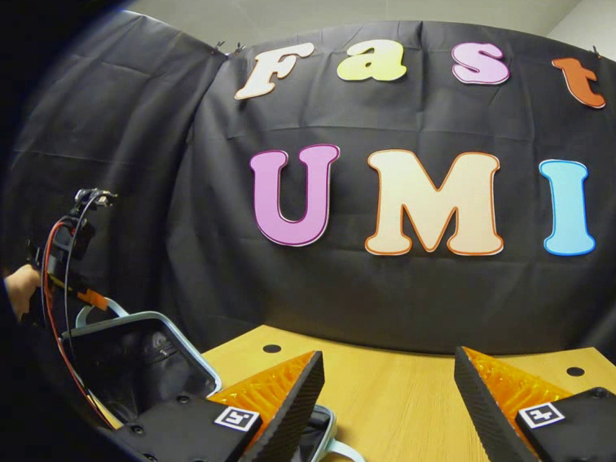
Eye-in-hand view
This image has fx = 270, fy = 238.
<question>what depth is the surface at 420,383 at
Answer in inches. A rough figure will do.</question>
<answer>19 inches</answer>
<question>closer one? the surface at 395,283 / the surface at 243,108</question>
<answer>the surface at 395,283</answer>
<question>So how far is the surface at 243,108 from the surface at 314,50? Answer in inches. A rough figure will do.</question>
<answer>15 inches</answer>
